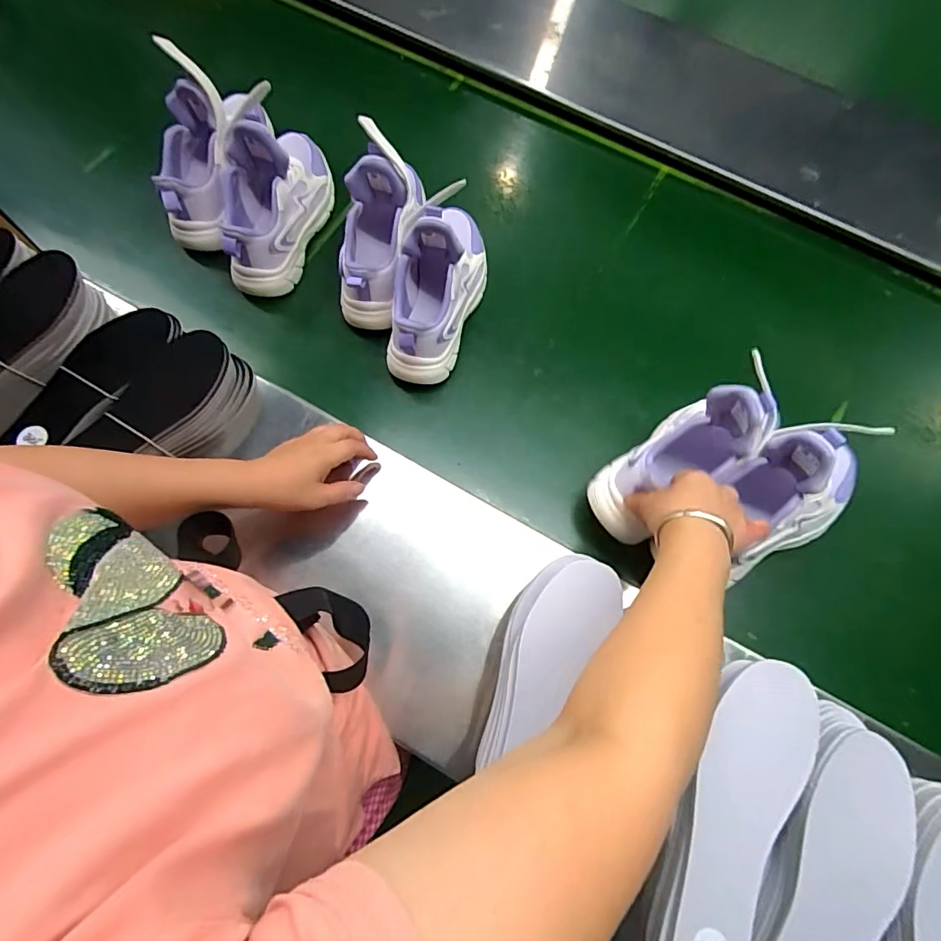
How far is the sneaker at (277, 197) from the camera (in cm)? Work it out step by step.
Edges: (263, 125), (263, 298)
Real span parallel to the image plane ≈ 20.4 cm
Apparent span = 298 - 125 = 173 px
Focal length ≈ 510 px
Distance = focal length * real span / apparent span = 510 * 20.4 / 173 = 60.1 cm
